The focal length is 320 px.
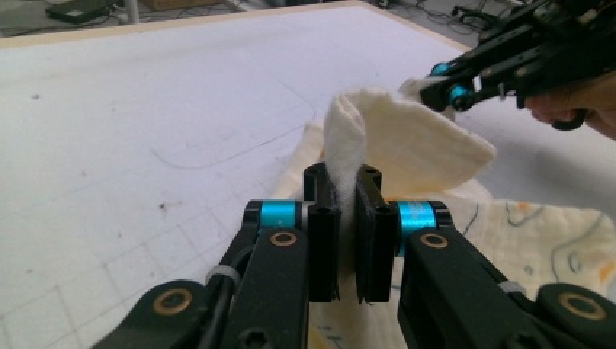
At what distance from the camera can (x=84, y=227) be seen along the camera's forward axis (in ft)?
0.558

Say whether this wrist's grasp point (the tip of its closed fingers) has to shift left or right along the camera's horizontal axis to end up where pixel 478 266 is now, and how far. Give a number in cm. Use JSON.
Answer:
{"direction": "right", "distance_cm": 2.4}

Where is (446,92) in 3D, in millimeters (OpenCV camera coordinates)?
(109, -65, 247)

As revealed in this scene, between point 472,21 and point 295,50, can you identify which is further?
point 472,21

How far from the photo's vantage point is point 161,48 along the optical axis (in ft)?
1.088

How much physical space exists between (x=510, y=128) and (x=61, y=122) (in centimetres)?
40.6

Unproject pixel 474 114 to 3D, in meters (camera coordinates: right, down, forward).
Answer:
(0.180, -0.065, 0.340)

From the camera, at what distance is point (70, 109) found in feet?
0.781

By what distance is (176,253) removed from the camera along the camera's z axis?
16.8 centimetres

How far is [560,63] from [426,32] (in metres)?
0.363

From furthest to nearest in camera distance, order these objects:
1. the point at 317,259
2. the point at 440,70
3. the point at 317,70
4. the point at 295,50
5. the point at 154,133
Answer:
1. the point at 295,50
2. the point at 317,70
3. the point at 440,70
4. the point at 154,133
5. the point at 317,259

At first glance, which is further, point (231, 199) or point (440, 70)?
point (440, 70)

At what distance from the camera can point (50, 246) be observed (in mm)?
160

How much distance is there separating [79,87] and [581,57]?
370 millimetres

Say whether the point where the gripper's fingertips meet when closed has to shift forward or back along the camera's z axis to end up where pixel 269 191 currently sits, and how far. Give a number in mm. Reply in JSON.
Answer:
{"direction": "forward", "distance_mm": 98}

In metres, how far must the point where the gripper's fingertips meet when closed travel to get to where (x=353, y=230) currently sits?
0.021

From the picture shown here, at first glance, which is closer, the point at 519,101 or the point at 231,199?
the point at 231,199

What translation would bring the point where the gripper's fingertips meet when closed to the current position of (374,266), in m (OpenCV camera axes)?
(0.007, 0.016, -0.033)

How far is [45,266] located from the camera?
0.152 m

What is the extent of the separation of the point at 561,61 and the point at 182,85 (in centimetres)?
29.3

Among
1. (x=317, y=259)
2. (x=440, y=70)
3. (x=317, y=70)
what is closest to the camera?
(x=317, y=259)

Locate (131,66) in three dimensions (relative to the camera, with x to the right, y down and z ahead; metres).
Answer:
(-0.167, -0.102, 0.296)

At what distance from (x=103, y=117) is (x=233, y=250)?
223 millimetres

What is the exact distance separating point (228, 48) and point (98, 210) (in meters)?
0.244

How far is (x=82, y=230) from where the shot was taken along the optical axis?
16.8cm

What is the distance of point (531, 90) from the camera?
21.8cm

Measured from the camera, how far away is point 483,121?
332 mm
